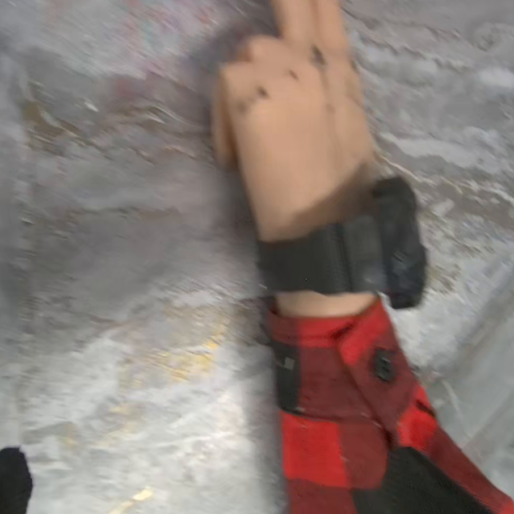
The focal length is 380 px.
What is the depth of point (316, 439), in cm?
16.5
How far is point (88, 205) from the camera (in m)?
0.192
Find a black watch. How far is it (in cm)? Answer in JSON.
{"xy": [350, 252], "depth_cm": 14.9}
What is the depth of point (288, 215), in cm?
16.6
